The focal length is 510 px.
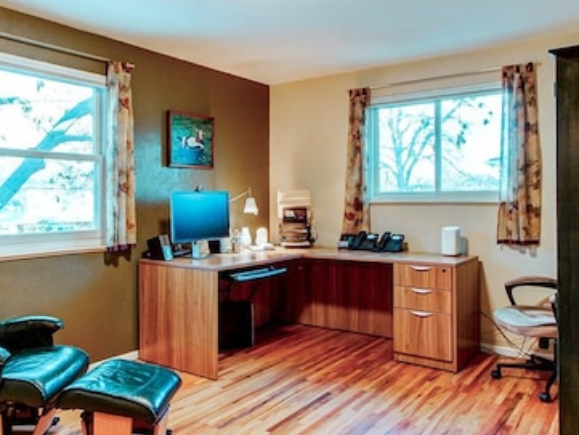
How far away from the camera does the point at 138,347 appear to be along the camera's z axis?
3.87 m

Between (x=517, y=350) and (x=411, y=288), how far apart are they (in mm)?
1066

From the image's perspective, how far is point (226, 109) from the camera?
487 centimetres

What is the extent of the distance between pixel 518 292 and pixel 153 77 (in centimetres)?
337

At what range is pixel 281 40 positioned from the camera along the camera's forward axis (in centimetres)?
396

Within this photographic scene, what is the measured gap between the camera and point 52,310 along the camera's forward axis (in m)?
3.23

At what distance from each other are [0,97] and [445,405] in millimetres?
3375

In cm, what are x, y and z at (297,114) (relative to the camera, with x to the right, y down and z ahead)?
(6, -105, 532)

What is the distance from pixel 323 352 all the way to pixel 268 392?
3.42ft

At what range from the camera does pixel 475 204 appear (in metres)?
4.47

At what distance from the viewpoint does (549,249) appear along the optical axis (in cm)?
419

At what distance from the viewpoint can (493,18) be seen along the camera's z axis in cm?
368

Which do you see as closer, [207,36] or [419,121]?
[207,36]

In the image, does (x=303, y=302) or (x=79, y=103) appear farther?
(x=303, y=302)

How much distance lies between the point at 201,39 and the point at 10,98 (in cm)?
146

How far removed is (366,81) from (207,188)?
5.88 feet

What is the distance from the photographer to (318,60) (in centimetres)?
459

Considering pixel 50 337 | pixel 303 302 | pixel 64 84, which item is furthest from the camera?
pixel 303 302

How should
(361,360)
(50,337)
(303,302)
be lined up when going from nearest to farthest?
(50,337)
(361,360)
(303,302)

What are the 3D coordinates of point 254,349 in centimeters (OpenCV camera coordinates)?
(-31, 111, 430)

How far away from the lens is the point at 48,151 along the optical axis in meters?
3.31

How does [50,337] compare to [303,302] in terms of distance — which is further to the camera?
[303,302]

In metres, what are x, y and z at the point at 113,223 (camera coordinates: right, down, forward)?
(-1.31, 0.05, 3.62)
